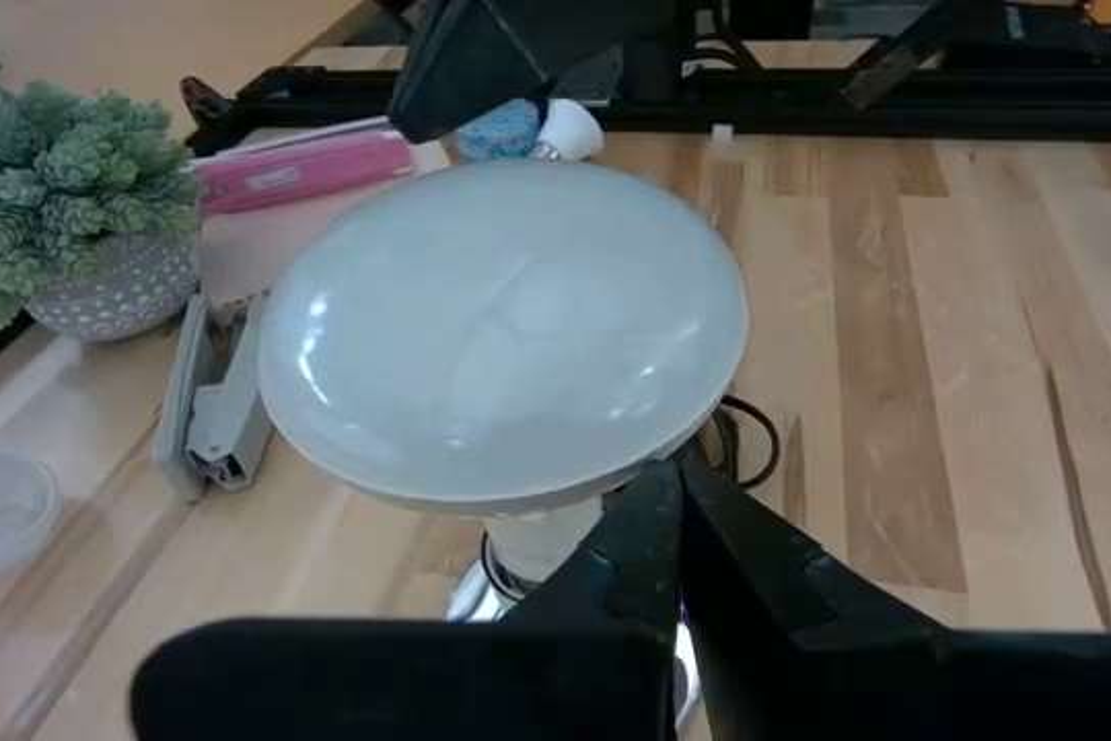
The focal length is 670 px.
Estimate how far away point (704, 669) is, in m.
0.085
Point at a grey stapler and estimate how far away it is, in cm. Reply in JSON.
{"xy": [212, 431], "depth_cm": 30.6}
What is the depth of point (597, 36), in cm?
18.2
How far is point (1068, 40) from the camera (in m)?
0.511
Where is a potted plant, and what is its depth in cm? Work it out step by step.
Pixel: (66, 192)
Edge pixels: (58, 329), (69, 92)
Span in pixels = √((69 - 58)² + (329 - 92)²) = 237 px
Real span ≈ 12.5 cm
Distance = focal length · real span / span in pixels = 670 · 12.5 / 237 = 35.3 cm
